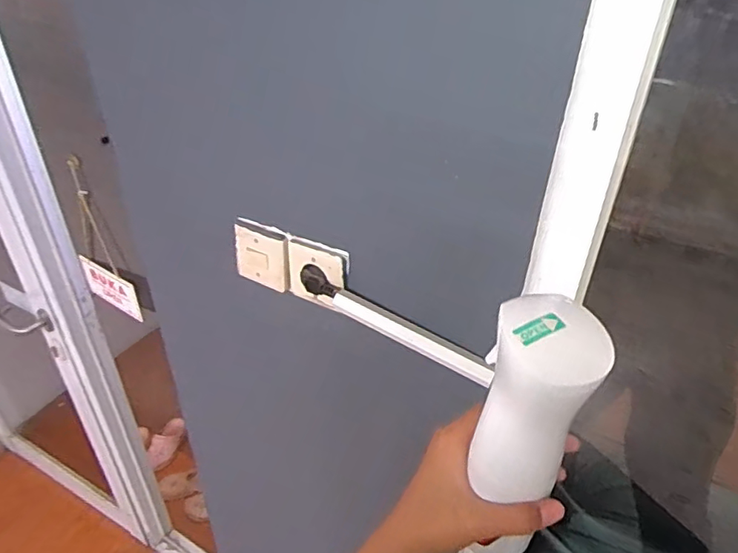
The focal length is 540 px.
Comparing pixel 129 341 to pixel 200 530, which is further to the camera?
pixel 129 341

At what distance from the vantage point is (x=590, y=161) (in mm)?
447

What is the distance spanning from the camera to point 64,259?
117.8 centimetres

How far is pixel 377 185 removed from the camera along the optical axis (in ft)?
3.622

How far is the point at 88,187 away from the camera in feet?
3.202

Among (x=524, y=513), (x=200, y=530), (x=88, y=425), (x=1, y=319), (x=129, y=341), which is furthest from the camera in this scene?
(x=129, y=341)

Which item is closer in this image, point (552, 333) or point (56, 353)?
point (552, 333)

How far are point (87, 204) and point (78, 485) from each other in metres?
1.624

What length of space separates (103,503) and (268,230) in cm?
187.6

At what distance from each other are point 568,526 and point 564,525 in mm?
12

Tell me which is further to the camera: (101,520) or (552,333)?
(101,520)

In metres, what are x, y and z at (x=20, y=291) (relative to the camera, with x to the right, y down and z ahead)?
(-0.850, 0.037, 1.311)

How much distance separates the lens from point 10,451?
2197 mm

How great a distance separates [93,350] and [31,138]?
568 millimetres

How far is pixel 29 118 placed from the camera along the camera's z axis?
104.0 cm

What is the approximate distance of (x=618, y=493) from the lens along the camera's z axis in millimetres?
1606

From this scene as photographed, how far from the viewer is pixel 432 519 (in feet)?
1.110

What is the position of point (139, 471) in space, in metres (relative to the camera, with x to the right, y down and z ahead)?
(-0.697, 0.593, 1.631)

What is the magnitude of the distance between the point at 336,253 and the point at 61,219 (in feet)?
2.635

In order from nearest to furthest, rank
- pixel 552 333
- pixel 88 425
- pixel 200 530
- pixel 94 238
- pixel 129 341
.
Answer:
pixel 552 333, pixel 94 238, pixel 88 425, pixel 200 530, pixel 129 341

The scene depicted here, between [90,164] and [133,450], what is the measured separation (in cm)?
100.4

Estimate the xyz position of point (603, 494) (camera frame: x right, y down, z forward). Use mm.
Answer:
(710, 659, 1630)

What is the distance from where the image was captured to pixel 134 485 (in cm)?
169.2
